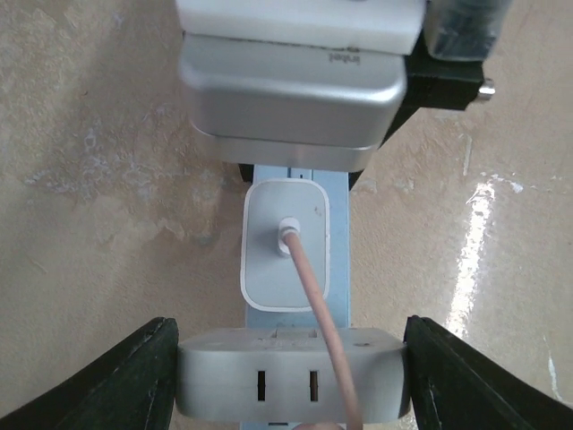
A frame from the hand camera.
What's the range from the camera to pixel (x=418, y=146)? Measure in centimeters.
Estimated at 19.9 centimeters.
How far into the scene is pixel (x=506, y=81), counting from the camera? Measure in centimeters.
Looks like 21.4 centimeters.
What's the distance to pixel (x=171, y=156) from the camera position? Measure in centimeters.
About 18.8 centimeters from the camera.
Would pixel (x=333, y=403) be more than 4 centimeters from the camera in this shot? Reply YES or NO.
YES
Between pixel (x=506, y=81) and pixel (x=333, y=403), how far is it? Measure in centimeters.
My estimate is 22.3 centimeters.
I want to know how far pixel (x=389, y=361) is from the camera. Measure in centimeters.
Approximately 8.3 centimeters.
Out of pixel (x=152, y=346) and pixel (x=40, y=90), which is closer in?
Closer: pixel (x=152, y=346)
